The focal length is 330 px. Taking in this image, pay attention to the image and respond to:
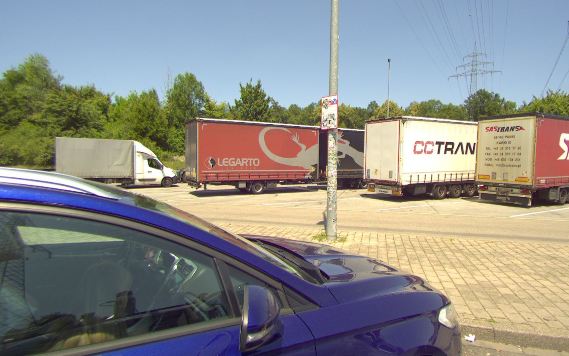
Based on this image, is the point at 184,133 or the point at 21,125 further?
the point at 21,125

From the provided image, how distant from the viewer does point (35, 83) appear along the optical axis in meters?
40.7

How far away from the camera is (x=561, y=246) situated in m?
6.12

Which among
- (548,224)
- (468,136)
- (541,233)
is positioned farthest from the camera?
(468,136)

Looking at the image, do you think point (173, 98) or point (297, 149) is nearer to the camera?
point (297, 149)

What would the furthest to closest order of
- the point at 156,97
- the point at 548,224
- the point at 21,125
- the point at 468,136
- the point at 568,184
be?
1. the point at 156,97
2. the point at 21,125
3. the point at 468,136
4. the point at 568,184
5. the point at 548,224

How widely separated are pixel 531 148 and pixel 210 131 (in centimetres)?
1500

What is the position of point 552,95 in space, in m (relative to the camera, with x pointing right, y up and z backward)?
(31.78, 9.39, -38.83)

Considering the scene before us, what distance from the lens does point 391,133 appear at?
16.0m

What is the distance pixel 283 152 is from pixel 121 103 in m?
33.0

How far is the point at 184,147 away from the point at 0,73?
5148cm

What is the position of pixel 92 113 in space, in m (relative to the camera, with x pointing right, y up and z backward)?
(-23.26, 7.48, -40.28)

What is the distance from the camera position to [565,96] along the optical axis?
36.7m

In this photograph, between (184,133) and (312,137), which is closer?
(184,133)

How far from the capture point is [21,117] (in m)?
40.7

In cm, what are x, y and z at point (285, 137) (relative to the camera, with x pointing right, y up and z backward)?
(8, 235, -1990)

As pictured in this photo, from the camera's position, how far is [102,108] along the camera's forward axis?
44752 mm

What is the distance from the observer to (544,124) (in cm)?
1449

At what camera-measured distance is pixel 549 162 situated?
14.9 meters

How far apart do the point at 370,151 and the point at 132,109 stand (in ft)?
113

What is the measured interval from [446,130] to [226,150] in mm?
11750

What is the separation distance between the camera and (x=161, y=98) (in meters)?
45.6

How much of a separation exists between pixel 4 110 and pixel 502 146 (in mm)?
49026
